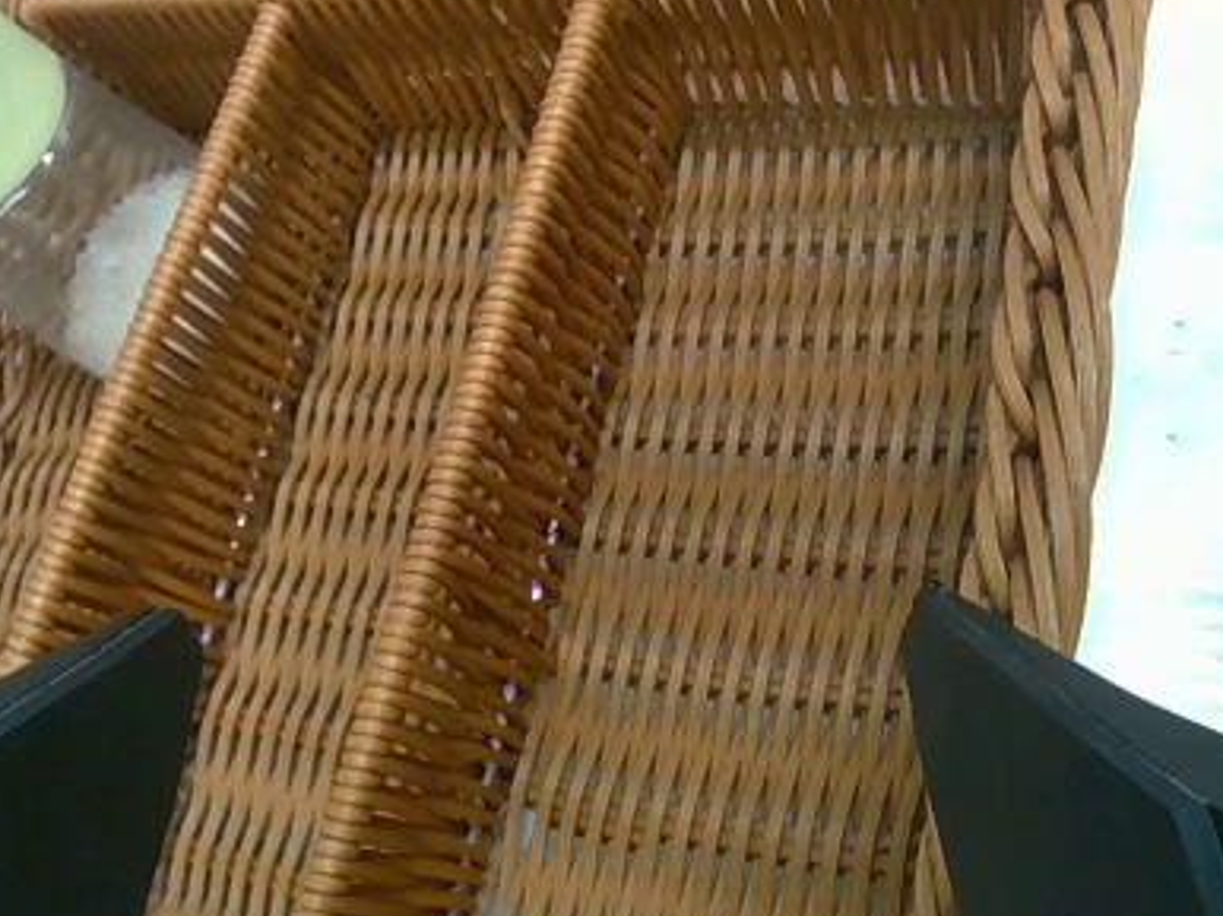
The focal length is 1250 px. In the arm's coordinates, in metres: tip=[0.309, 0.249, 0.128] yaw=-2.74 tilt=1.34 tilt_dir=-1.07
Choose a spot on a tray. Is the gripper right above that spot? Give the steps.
Tray: at (1059, 331)
Spot straight below the gripper: (772, 778)
Gap right in the image ≈ 0.064 m
Gap up in the image ≈ 0.050 m
Image right, in the arm's axes = (cos(yaw), sin(yaw)) = (cos(-2.74), sin(-2.74)) = (-0.920, -0.391)
Image up, in the arm's axes = (-sin(yaw), cos(yaw)) = (0.391, -0.920)
Move = gap right · image right + gap up · image up = 0.064 · (-0.920, -0.391) + 0.050 · (0.391, -0.920) = (-0.039, -0.071) m
Target = tip + move = (0.309, 0.249) + (-0.039, -0.071) = (0.270, 0.178) m
Distance to move = √((-0.039)² + (-0.071)²) = 0.081 m
Lined up (within 0.02 m)? 0.081 ≥ 0.02, so no
